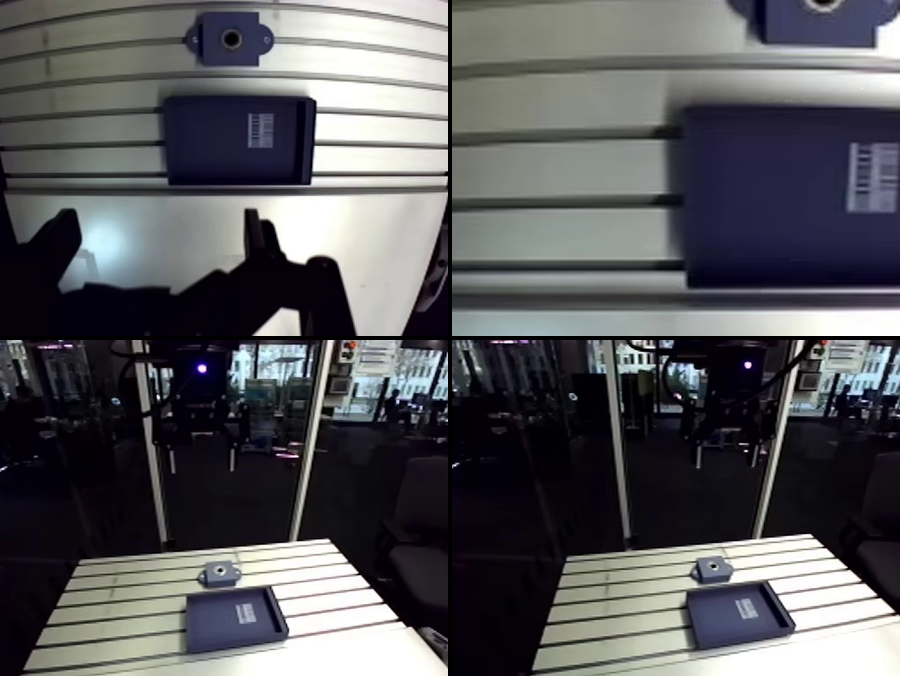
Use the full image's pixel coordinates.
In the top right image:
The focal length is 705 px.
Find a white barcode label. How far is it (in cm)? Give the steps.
Position in the image: (875, 178)
Opposite edges: (872, 143), (872, 212)
Size in pixels = 212 − 143 = 69 px
Physical size ≈ 5.1 cm
Depth = focal length × physical size ÷ size in pixels = 705 × 5.1 ÷ 69 = 52.1 cm
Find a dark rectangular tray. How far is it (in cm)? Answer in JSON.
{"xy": [776, 196], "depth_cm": 49.7}
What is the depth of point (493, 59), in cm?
46.6
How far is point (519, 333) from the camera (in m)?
0.53
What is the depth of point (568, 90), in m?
0.47
